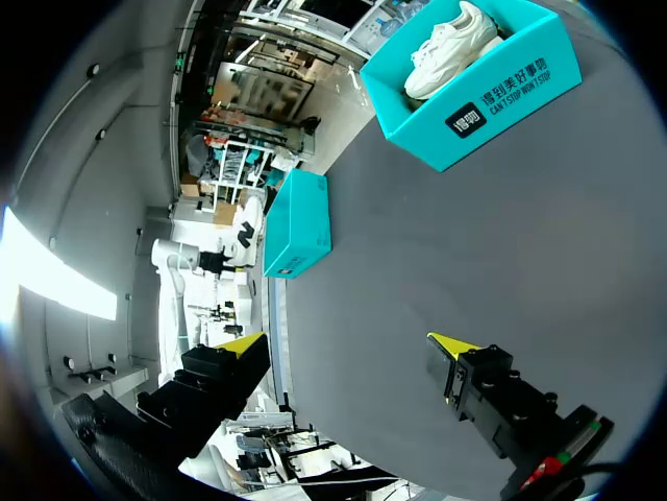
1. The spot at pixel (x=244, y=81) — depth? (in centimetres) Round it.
Around 339 cm.
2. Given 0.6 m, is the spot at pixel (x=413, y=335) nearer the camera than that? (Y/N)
Y
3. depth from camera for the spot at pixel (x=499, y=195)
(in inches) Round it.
Somewhere near 10 in.
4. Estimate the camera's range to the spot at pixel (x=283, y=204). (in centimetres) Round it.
91 cm or so.
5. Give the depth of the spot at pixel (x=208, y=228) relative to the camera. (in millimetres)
Roughly 4244 mm.
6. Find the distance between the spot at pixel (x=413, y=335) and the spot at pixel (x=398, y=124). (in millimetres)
The distance is about 386 mm.
